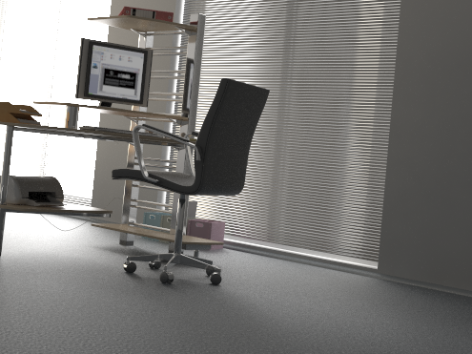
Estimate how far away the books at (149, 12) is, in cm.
549.4
